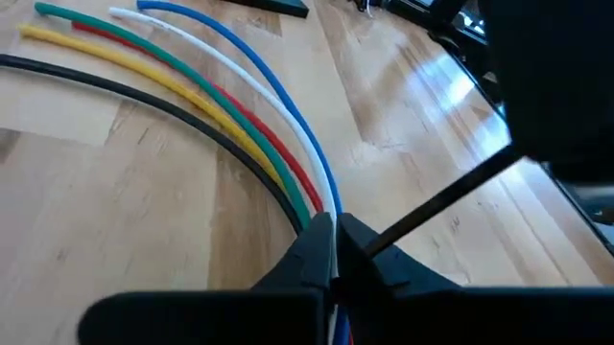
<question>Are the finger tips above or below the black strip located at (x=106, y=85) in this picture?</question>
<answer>In the picture, the finger tips are below the black strip located at (x=106, y=85).</answer>
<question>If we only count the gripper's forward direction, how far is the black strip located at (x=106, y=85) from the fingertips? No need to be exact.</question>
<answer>0.04 m along the approach axis.</answer>
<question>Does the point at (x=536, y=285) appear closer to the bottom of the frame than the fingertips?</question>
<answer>Yes.</answer>
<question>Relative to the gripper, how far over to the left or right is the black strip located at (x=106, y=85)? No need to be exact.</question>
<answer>It's 0.10 m to the left.</answer>
